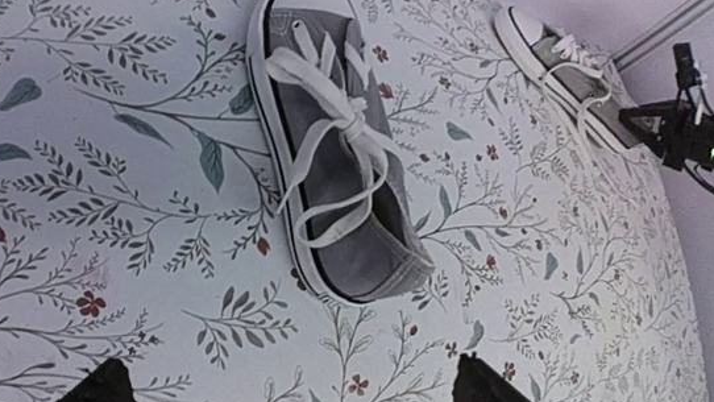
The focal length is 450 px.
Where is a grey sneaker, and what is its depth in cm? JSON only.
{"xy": [356, 247], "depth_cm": 24.5}
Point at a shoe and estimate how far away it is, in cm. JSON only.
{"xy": [549, 56], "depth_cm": 47.3}
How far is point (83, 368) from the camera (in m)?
0.199
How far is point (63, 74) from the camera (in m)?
0.258
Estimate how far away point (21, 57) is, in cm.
25.0
